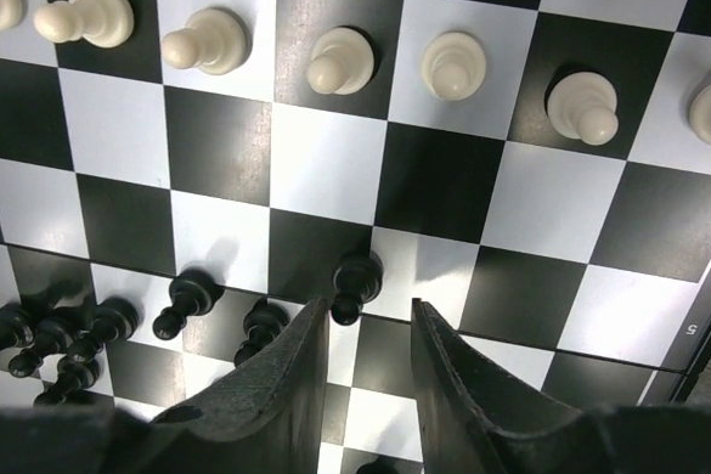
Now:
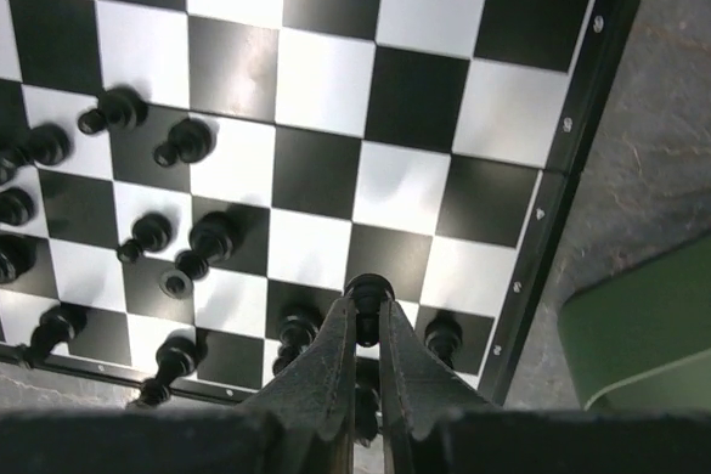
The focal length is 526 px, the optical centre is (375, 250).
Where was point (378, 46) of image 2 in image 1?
[482, 248]
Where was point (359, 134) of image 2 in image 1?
[453, 327]
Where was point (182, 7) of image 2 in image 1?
[264, 202]
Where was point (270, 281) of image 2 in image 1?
[346, 449]
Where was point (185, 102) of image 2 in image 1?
[263, 287]
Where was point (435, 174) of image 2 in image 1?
[537, 367]
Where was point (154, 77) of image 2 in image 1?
[231, 262]
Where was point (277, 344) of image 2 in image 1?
out of view
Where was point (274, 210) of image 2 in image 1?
[354, 389]
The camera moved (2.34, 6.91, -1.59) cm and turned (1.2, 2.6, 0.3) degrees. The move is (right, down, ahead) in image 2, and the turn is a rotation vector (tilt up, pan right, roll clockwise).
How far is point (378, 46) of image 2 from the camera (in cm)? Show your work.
In image 1: (482, 248)
Lens distortion: small
Corrected for the turn = (482, 248) rotated by (-1.2, -2.6, -0.3) degrees = (457, 258)
Parallax in y = 258 - 46 = 212 px
Pixels from centre = 258 - 250 = 8 px
Depth = (focal length * move down - pixels from centre * move ahead) / parallax = (526 * 6.91 - 8 * (-1.59)) / 212 = (3634.66 - (-12.72)) / 212 = 3647.38 / 212 = 17.2 cm
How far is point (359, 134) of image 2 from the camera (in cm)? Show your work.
In image 1: (453, 327)
Lens distortion: small
Corrected for the turn = (453, 327) rotated by (-1.2, -2.6, -0.3) degrees = (429, 337)
Parallax in y = 337 - 134 = 203 px
Pixels from centre = 337 - 250 = 87 px
Depth = (focal length * move down - pixels from centre * move ahead) / parallax = (526 * 6.91 - 87 * (-1.59)) / 203 = (3634.66 - (-138.33)) / 203 = 3772.99 / 203 = 18.6 cm
